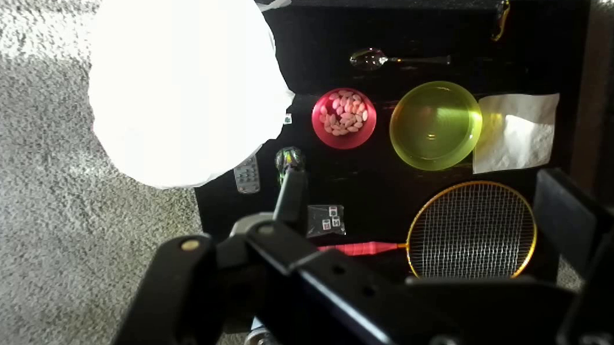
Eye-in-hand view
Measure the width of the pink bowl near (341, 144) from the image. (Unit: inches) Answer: ~5.0 inches
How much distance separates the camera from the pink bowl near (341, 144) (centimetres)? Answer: ~84.4 centimetres
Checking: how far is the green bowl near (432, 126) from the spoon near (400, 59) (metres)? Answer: ~0.151 metres
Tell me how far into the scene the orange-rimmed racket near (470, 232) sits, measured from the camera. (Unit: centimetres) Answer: ~94.8 centimetres
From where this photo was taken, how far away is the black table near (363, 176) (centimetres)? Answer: ~89.2 centimetres
